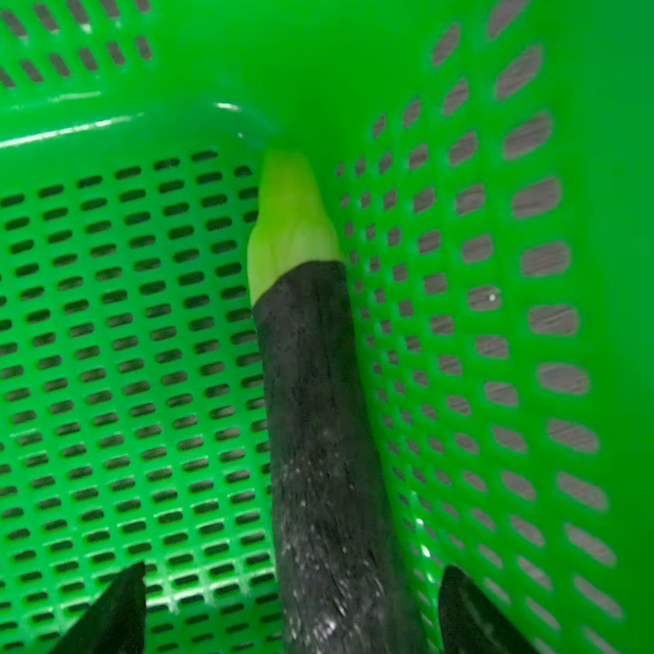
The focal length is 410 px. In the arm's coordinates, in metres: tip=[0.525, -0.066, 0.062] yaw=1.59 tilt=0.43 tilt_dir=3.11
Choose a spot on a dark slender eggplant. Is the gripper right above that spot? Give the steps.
Dark slender eggplant: at (324, 457)
Going straight down, the gripper lands at: (300, 568)
Offset right in the picture ≈ 0.006 m
Offset up in the picture ≈ 0.026 m
Picture right, in the arm's axes = (cos(yaw), sin(yaw)) = (cos(1.59), sin(1.59)) = (-0.019, 1.000)
Picture up, in the arm's axes = (-sin(yaw), cos(yaw)) = (-1.000, -0.019)
Move = offset right · picture right + offset up · picture up = 0.006 · (-0.019, 1.000) + 0.026 · (-1.000, -0.019) = (-0.026, 0.006) m
Goal = tip + move = (0.525, -0.066) + (-0.026, 0.006) = (0.499, -0.060) m
Length of the move = √((-0.026)² + 0.006²) = 0.027 m
Lined up (within 0.02 m)? 0.027 ≥ 0.02, so no
